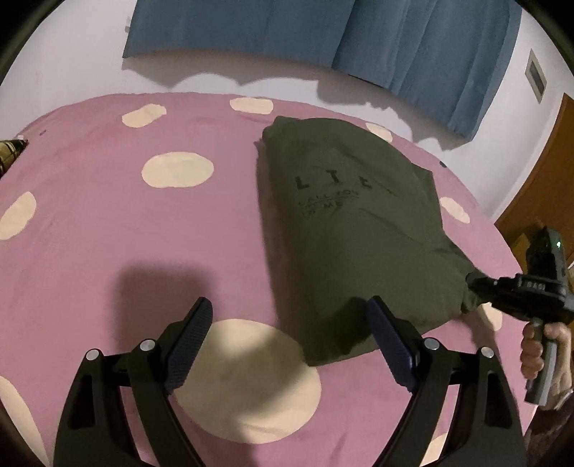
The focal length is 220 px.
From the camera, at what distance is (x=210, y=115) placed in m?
0.38

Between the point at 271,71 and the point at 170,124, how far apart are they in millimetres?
468

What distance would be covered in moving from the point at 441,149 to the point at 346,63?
2.440 feet

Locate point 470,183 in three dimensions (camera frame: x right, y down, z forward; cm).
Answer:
(128.3, -38.2, 110.3)

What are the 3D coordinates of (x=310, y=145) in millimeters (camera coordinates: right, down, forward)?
(25, -104, 230)

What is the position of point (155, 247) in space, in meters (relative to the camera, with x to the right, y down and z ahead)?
(-0.123, 0.009, 0.178)

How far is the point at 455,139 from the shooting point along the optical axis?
2.740 feet

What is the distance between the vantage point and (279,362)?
0.469ft

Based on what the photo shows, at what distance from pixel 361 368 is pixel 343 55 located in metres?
0.77

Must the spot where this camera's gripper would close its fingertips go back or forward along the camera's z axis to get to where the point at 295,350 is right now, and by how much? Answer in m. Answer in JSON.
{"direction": "forward", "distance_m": 0.021}

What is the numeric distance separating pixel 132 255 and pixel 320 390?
0.20 m

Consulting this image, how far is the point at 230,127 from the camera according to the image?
0.36 meters

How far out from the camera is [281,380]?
5.27 inches

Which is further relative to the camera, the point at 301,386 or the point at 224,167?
the point at 224,167

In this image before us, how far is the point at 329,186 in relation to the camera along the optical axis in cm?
18.5

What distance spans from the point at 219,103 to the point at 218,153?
0.24m

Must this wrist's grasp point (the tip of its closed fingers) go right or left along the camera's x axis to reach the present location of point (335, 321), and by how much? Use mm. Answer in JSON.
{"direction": "right", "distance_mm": 28}

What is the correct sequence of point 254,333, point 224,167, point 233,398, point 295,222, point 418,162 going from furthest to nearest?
point 418,162 → point 224,167 → point 295,222 → point 254,333 → point 233,398

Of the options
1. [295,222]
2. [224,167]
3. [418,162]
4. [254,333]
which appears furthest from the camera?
[418,162]

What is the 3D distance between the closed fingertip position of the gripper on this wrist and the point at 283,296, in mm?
52

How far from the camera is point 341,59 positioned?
0.51 meters

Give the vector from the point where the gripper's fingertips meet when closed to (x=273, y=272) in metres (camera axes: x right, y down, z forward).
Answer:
(-0.012, -0.005, 0.064)

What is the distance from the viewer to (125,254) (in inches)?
6.36

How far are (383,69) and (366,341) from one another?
2.596 ft

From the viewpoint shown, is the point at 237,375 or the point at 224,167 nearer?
the point at 237,375

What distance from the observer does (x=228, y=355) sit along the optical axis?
136mm

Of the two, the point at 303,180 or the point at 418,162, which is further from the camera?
the point at 418,162
